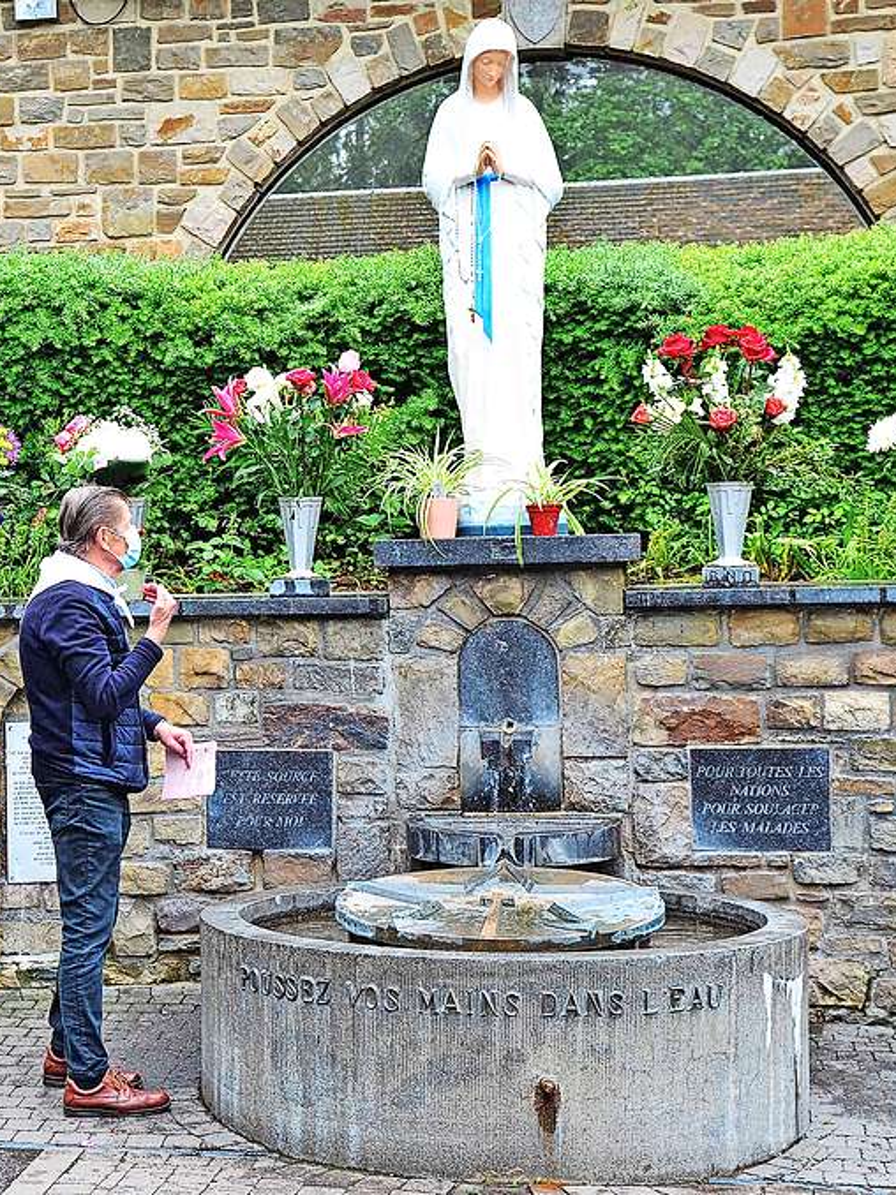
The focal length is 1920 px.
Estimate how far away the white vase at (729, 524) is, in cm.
764.1
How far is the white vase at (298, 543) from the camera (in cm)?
784.8
